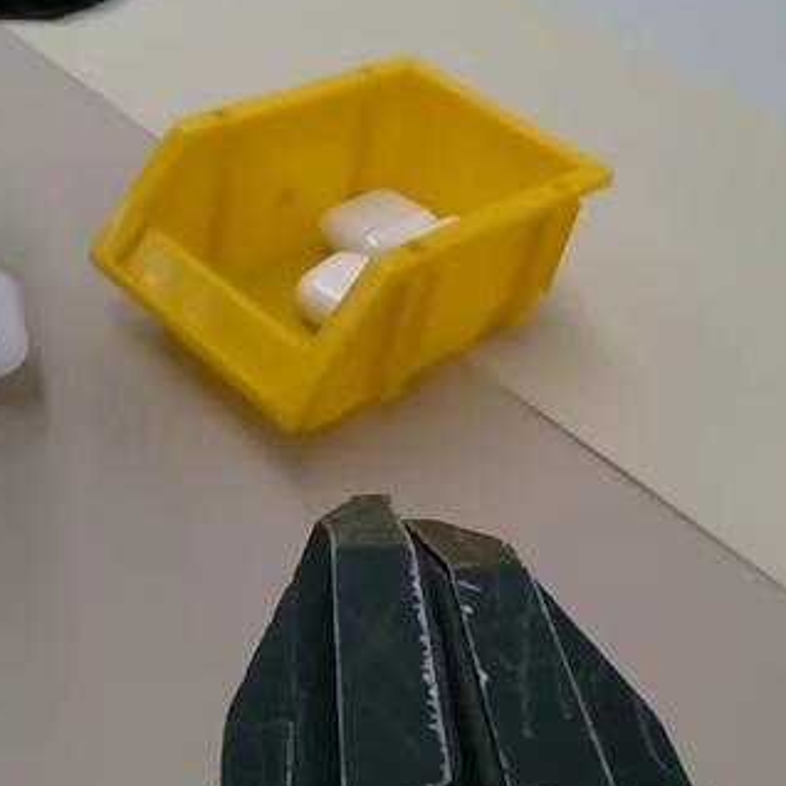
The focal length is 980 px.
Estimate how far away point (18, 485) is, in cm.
32.5
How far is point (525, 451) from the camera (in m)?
0.374
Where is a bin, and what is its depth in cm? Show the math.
Location: (211, 236)
Opposite edges: (181, 121), (491, 328)
Apparent span = sqrt((491 - 181)^2 + (328 - 121)^2) = 373 px
Physical span ≈ 14.5 cm
Depth = focal length * physical span / apparent span = 980 * 14.5 / 373 = 38.1 cm
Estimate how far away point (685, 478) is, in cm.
37.8
